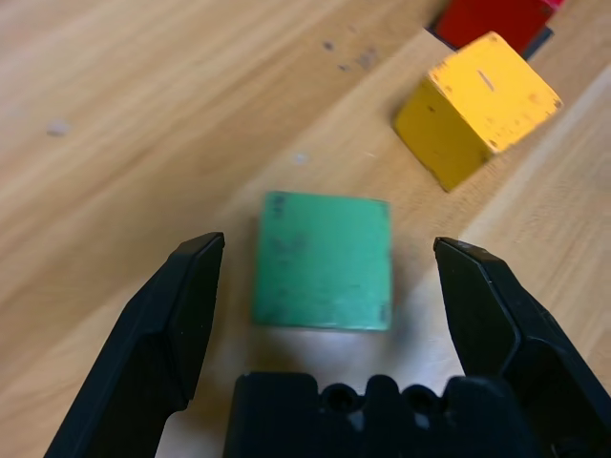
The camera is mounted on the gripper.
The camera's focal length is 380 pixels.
How far away does the green cube at pixel [323, 260] sit from the point where this was shot?

4.2 in.

How far away does the spot at [581, 363] sit from the point where this was shot?

2.8 in.

How far away does the spot at [300, 219] sit from the point where this was shot?

4.3 in.

How far away does the spot at [400, 195] sit from the point where this was shot?

6.4 in.

How far away does the spot at [592, 37] sit from the point where this was shot?

7.8 in.

How far away does the spot at [148, 208] sit from the point where this was shot?

5.9 in.

How far away from the viewer does the spot at [457, 232] sit?

6.3 in.

